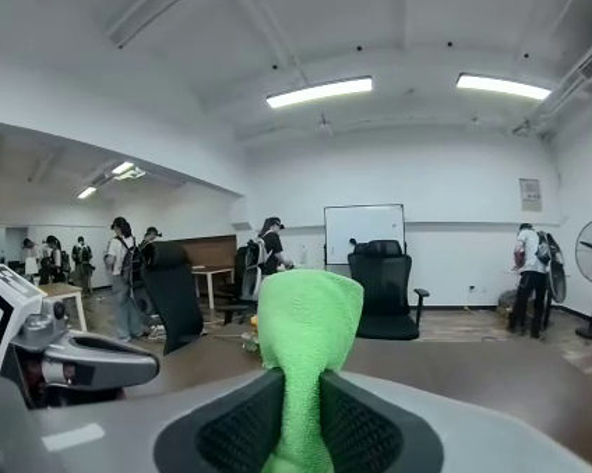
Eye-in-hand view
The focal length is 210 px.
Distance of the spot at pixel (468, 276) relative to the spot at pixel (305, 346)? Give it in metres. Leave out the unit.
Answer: 3.77
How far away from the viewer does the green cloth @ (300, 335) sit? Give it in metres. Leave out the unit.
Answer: 0.10
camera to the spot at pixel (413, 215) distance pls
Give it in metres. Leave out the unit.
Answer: 2.96
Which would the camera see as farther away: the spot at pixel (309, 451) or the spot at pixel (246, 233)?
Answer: spot at pixel (246, 233)
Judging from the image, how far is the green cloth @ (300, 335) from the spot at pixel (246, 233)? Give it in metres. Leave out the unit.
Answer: 3.97
